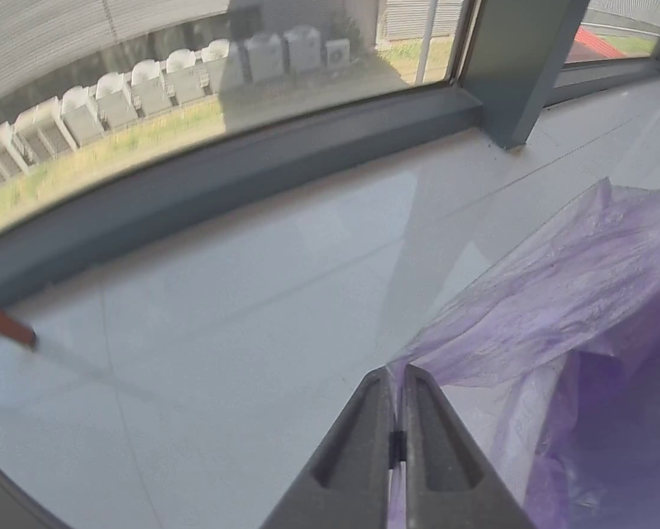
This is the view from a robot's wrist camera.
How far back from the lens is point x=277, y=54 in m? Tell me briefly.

About 0.352 meters.

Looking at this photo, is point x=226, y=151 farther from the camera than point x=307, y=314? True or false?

True

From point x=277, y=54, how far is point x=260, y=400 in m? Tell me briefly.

I'd say 0.404 meters.

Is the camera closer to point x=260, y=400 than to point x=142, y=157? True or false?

True

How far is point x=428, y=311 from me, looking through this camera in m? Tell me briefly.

Looks like 0.346 meters.

